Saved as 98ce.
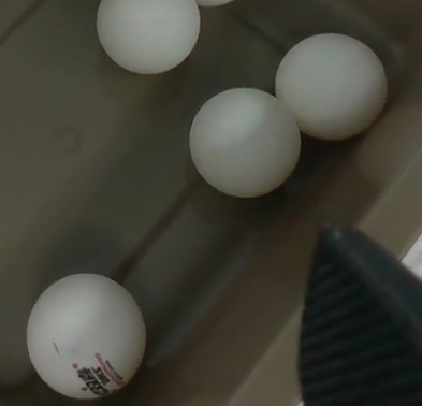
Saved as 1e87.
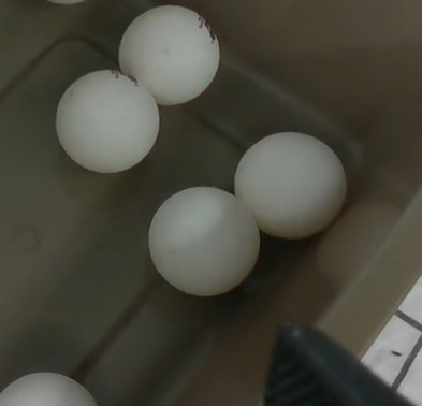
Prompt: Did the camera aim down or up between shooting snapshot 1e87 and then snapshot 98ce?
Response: down

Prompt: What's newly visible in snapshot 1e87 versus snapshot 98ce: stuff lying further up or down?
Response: up

